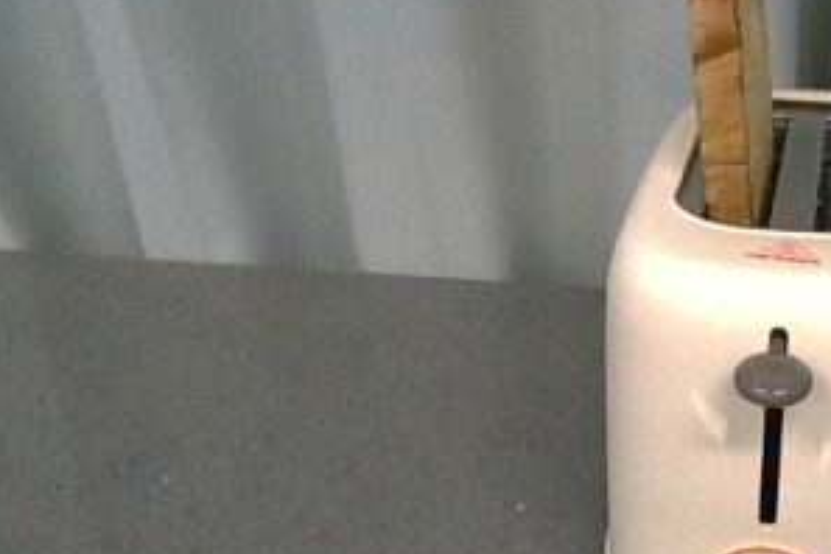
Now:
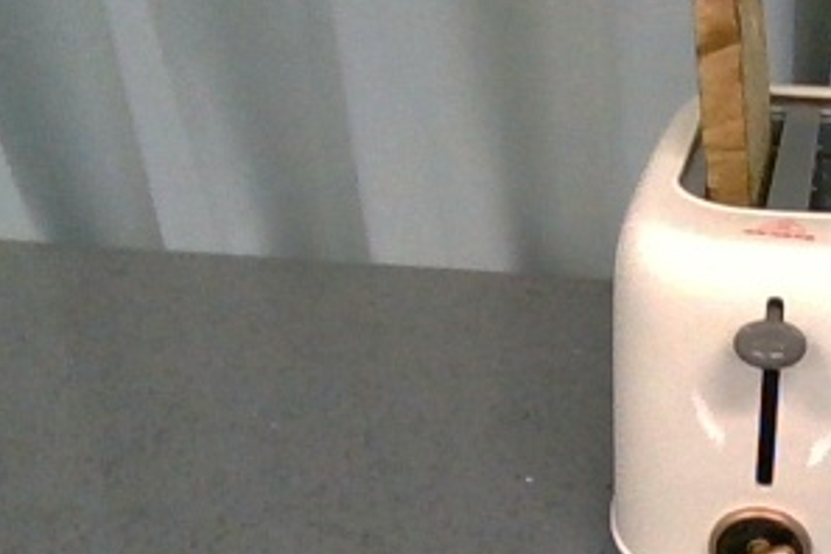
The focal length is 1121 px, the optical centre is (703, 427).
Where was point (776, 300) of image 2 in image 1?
[779, 331]
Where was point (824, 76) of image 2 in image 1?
[828, 78]
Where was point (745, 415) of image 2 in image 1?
[747, 452]
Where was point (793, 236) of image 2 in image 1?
[797, 260]
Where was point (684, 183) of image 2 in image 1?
[681, 199]
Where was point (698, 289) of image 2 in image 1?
[695, 318]
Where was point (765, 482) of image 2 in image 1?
[768, 522]
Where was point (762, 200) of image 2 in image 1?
[765, 215]
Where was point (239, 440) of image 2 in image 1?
[217, 464]
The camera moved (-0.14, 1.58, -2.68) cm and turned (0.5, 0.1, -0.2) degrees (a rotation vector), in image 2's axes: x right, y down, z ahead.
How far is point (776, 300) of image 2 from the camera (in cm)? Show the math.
Same point in image 1: (779, 331)
Lens distortion: small
With the camera's turn undone = (779, 331) rotated by (-0.5, -0.1, 0.2) degrees = (777, 341)
Disparity in y = 341 - 300 = 41 px
Pixels from centre = 341 - 427 = -86 px
Depth = (focal length · move down - pixels from centre · move ahead) / disparity = (1121 · 1.58 - (-86) · (-2.68)) / 41 = (1771.18 - 230.48) / 41 = 1540.7 / 41 = 37.6 cm
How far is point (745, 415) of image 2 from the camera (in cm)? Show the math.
Same point in image 1: (747, 452)
Lens distortion: small
With the camera's turn undone = (747, 452) rotated by (-0.5, -0.1, 0.2) degrees = (745, 462)
Disparity in y = 462 - 415 = 47 px
Pixels from centre = 462 - 427 = 35 px
Depth = (focal length · move down - pixels from centre · move ahead) / disparity = (1121 · 1.58 - 35 · (-2.68)) / 47 = (1771.18 - (-93.8)) / 47 = 1864.98 / 47 = 39.7 cm
